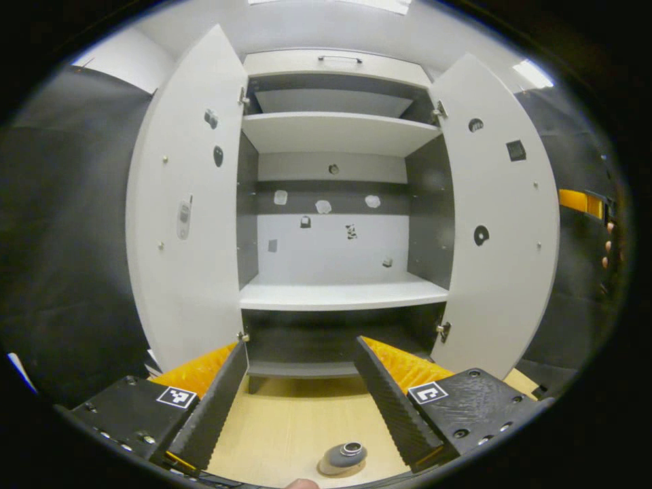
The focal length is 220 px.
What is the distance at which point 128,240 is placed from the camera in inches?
4.76

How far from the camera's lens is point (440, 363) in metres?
0.37

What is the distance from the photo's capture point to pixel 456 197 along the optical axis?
39.8 cm

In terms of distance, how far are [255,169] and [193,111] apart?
0.41 metres

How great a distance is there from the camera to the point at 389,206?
0.66 metres

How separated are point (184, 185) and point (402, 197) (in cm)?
61.6

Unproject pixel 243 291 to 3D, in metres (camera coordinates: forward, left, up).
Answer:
(0.454, 0.185, -0.120)

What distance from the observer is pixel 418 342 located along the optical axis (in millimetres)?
485

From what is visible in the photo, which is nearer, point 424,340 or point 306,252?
point 424,340

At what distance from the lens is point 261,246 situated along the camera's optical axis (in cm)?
64.5

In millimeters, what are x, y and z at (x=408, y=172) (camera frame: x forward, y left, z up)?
(633, -272, 263)

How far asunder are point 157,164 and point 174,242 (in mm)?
93

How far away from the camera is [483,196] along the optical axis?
0.31 metres

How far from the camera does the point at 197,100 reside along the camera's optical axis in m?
0.18

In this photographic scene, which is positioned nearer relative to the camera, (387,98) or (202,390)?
(202,390)

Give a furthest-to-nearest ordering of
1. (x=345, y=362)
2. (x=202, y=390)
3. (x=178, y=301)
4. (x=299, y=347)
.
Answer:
(x=299, y=347)
(x=345, y=362)
(x=178, y=301)
(x=202, y=390)

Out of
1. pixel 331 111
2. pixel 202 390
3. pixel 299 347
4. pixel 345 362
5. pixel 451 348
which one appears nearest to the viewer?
pixel 202 390

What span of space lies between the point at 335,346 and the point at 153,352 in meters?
0.46

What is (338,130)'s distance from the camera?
1.507 ft

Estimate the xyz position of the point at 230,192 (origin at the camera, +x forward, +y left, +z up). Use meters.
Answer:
(0.341, 0.164, 0.104)

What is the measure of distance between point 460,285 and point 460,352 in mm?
157

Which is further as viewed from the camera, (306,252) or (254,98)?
(306,252)

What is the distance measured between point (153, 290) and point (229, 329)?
0.689ft
